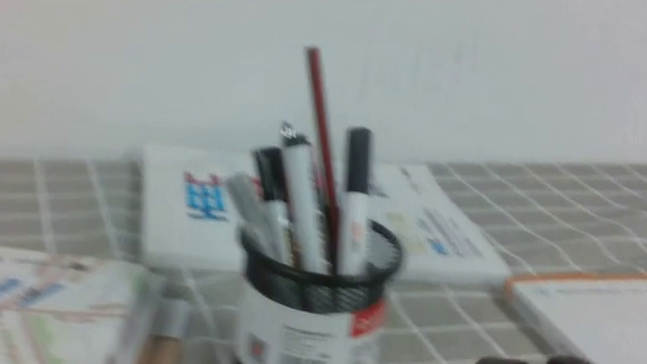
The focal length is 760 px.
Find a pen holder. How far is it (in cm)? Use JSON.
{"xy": [308, 325], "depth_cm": 39.3}
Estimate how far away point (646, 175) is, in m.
0.879
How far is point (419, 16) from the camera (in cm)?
75.3
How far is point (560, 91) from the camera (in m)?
0.833
